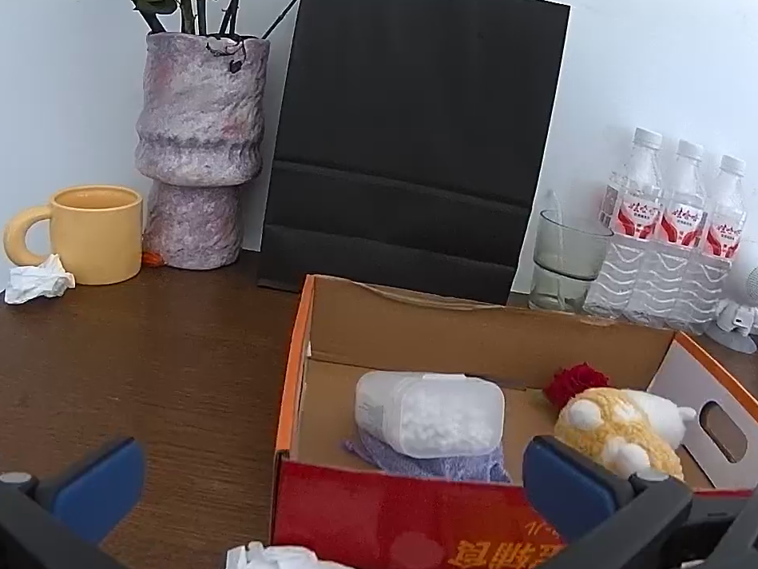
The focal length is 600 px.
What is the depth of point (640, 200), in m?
0.60
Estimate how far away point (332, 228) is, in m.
0.58
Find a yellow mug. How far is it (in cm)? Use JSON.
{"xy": [95, 222], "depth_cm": 52.5}
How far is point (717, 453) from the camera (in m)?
0.37
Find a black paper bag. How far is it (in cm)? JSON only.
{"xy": [414, 113], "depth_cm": 53.8}
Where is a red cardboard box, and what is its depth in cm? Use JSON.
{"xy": [366, 518], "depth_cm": 25.2}
